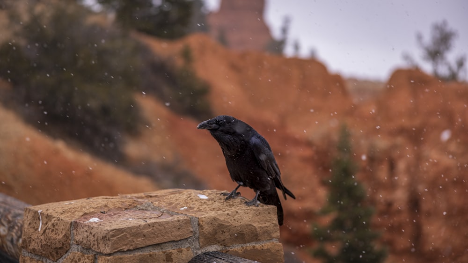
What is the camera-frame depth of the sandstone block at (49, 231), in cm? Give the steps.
Edges: (55, 202), (55, 260)
Real size parallel to the image plane ≈ 30.1 cm
Size in the image = 260 − 202 = 58 px
Focal length ≈ 500 px
Distance from the camera = focal length × real size ÷ size in the image = 500 × 30.1 ÷ 58 = 259.5 cm
